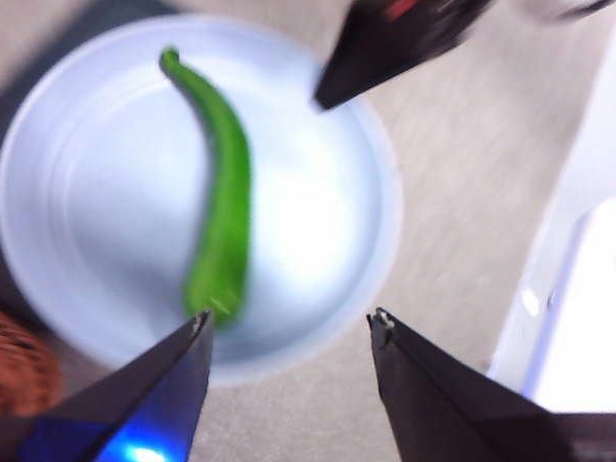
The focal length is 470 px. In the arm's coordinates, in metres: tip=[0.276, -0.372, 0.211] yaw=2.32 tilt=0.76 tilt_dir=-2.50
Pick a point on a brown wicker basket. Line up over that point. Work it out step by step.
Brown wicker basket: pixel (7, 371)
Going straight down, the gripper lands at: (267, 386)
Offset right in the picture ≈ -0.148 m
Offset up in the picture ≈ 0.004 m
Picture right, in the arm's axes = (cos(yaw), sin(yaw)) = (cos(2.32), sin(2.32)) = (-0.681, 0.732)
Picture up, in the arm's axes = (-sin(yaw), cos(yaw)) = (-0.732, -0.681)
Move = offset right × picture right + offset up × picture up = -0.148 × (-0.681, 0.732) + 0.004 × (-0.732, -0.681) = (0.098, -0.111) m
Goal = tip + move = (0.276, -0.372) + (0.098, -0.111) = (0.374, -0.483) m
Length of the move = √(0.098² + (-0.111)²) = 0.148 m
Lined up before the move (within 0.02 m)? 0.148 ≥ 0.02, so no
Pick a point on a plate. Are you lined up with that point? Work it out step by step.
Plate: pixel (319, 263)
Going straight down, the gripper lands at: (267, 386)
Offset right in the picture ≈ 0.037 m
Offset up in the picture ≈ 0.085 m
Picture right, in the arm's axes = (cos(yaw), sin(yaw)) = (cos(2.32), sin(2.32)) = (-0.681, 0.732)
Picture up, in the arm's axes = (-sin(yaw), cos(yaw)) = (-0.732, -0.681)
Move = offset right × picture right + offset up × picture up = 0.037 × (-0.681, 0.732) + 0.085 × (-0.732, -0.681) = (-0.087, -0.031) m
Goal = tip + move = (0.276, -0.372) + (-0.087, -0.031) = (0.189, -0.403) m
Length of the move = √((-0.087)² + (-0.031)²) = 0.092 m
Lined up (within 0.02 m)? 0.092 ≥ 0.02, so no
